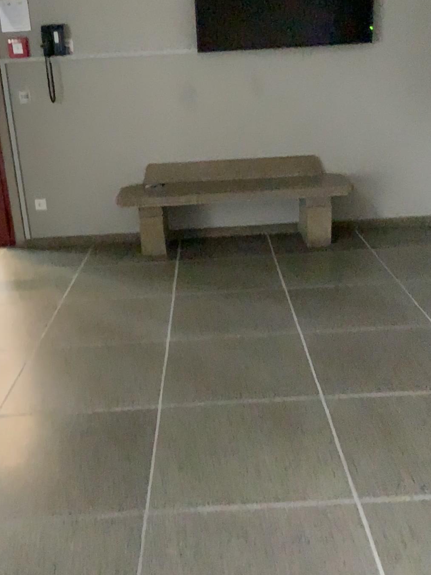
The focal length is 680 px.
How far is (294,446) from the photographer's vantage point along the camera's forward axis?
2523 mm

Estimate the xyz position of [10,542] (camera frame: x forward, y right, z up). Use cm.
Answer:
(211, -63, -78)

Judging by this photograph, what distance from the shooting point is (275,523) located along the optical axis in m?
2.13

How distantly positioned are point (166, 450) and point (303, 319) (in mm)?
1366

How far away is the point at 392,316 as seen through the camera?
3636 millimetres

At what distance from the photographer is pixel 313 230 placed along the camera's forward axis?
469 centimetres

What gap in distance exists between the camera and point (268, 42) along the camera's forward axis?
4.81m

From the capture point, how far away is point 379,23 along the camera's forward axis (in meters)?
4.87

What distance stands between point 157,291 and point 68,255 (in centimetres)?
112

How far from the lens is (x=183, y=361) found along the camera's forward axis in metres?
3.26

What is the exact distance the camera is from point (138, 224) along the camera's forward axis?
196 inches

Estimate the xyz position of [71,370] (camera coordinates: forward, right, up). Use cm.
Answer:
(322, -68, -39)

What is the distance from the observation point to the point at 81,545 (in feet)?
6.83

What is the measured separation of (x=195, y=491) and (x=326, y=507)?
1.43 ft

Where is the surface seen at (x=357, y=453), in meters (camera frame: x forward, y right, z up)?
(2.46, 0.51, -0.60)
